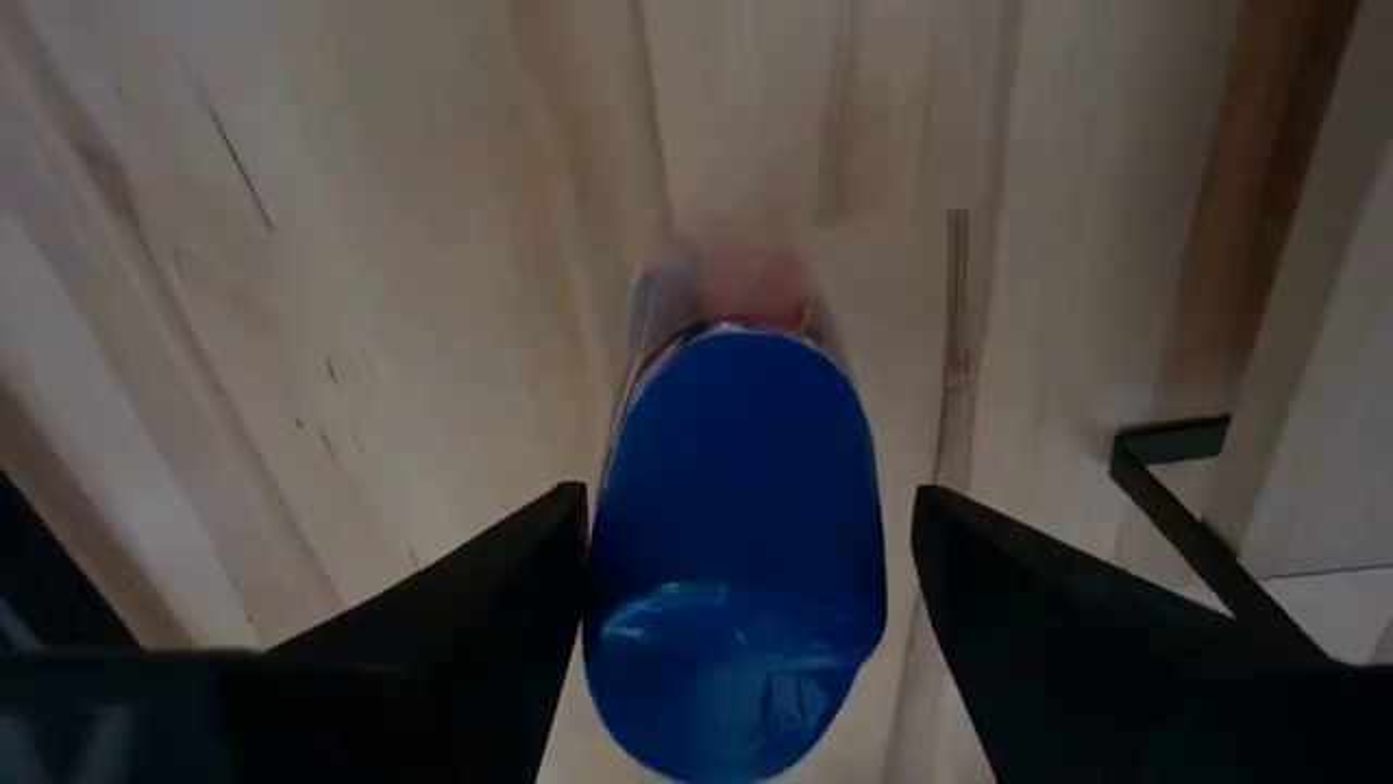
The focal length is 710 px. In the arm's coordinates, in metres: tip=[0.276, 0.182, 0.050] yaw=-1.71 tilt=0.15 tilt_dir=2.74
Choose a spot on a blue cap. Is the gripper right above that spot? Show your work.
Blue cap: at (741, 569)
Spot straight below the gripper: (766, 521)
Gap right in the image ≈ -0.004 m
Gap up in the image ≈ 0.010 m, after correcting for the viewing angle (in raw pixels, the point is below the landing spot)
Image right, in the arm's axes = (cos(yaw), sin(yaw)) = (cos(-1.71), sin(-1.71)) = (-0.139, -0.990)
Image up, in the arm's axes = (-sin(yaw), cos(yaw)) = (0.990, -0.139)
Move = gap right · image right + gap up · image up = -0.004 · (-0.139, -0.990) + 0.010 · (0.990, -0.139) = (0.010, 0.003) m
Target = tip + move = (0.276, 0.182) + (0.010, 0.003) = (0.286, 0.185) m
Length of the move = √(0.010² + 0.003²) = 0.010 m
Lined up (within 0.02 m)? 0.010 < 0.02, so yes
